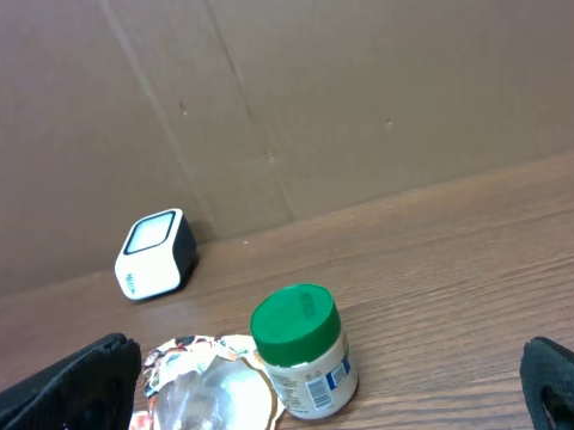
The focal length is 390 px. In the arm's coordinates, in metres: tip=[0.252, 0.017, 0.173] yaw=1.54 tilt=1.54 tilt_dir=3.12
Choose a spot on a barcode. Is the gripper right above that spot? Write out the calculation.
Barcode: at (318, 388)
Spot straight below the gripper: below the image
Offset right in the image ~ -0.062 m
Offset up in the image ~ 0.126 m
Image right, in the arm's axes = (cos(yaw), sin(yaw)) = (cos(1.54), sin(1.54)) = (0.031, 1.000)
Image up, in the arm's axes = (-sin(yaw), cos(yaw)) = (-1.000, 0.031)
Move = offset right * image right + offset up * image up = -0.062 * (0.031, 1.000) + 0.126 * (-1.000, 0.031) = (-0.128, -0.058) m
New position = tip + move = (0.252, 0.017) + (-0.128, -0.058) = (0.124, -0.041) m
Distance to move = sqrt((-0.128)**2 + (-0.058)**2) = 0.141 m
Lined up (within 0.02 m)? 0.141 >= 0.02, so no
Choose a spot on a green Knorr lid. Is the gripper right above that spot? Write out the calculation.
Green Knorr lid: at (294, 320)
Spot straight below the gripper: below the image
Offset right in the image ~ -0.066 m
Offset up in the image ~ 0.149 m
Image right, in the arm's axes = (cos(yaw), sin(yaw)) = (cos(1.54), sin(1.54)) = (0.031, 1.000)
Image up, in the arm's axes = (-sin(yaw), cos(yaw)) = (-1.000, 0.031)
Move = offset right * image right + offset up * image up = -0.066 * (0.031, 1.000) + 0.149 * (-1.000, 0.031) = (-0.151, -0.061) m
New position = tip + move = (0.252, 0.017) + (-0.151, -0.061) = (0.101, -0.044) m
Distance to move = sqrt((-0.151)**2 + (-0.061)**2) = 0.163 m
Lined up (within 0.02 m)? 0.163 >= 0.02, so no
